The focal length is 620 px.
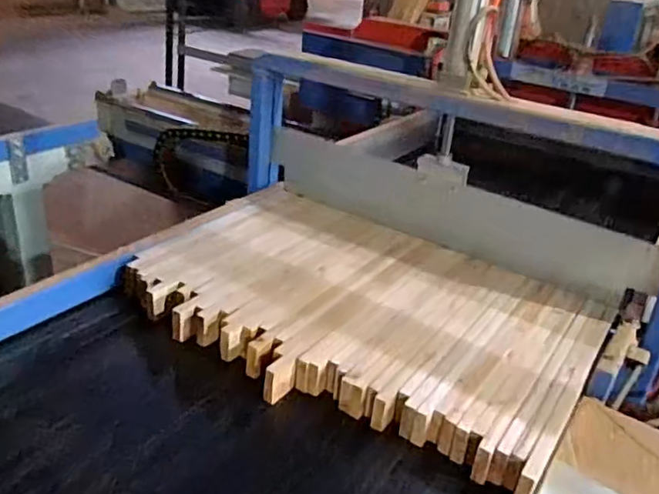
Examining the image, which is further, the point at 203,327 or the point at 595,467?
the point at 203,327

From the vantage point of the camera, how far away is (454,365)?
95.6 cm

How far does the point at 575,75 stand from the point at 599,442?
4.590 ft

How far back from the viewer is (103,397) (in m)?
0.93

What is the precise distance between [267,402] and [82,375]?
291mm

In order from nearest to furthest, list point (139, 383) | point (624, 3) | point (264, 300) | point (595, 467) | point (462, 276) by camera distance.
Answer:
point (595, 467)
point (139, 383)
point (264, 300)
point (462, 276)
point (624, 3)

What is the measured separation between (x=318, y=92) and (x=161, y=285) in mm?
1748

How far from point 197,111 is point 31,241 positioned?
1.22m

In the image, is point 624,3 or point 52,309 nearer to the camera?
point 52,309

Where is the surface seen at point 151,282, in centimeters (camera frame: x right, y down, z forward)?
(-31.9, 6.4, 109.7)

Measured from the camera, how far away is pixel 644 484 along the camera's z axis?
0.86 metres

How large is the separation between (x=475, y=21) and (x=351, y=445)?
0.76m

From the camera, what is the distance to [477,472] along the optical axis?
82.6 cm

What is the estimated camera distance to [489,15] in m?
1.11

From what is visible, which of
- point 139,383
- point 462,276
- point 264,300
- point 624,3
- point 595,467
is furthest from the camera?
point 624,3

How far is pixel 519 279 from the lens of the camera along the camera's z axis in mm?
1217

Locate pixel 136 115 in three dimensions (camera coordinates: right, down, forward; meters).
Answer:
(-0.882, -0.601, 2.772)

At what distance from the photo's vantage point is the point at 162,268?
1.13m

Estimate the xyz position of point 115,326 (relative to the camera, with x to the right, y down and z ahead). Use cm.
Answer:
(-36.3, 13.5, 104.0)

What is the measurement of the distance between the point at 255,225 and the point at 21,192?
82.6 centimetres

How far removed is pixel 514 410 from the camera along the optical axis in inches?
34.90

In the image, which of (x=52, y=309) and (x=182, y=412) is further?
(x=52, y=309)

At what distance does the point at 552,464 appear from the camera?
86.0cm
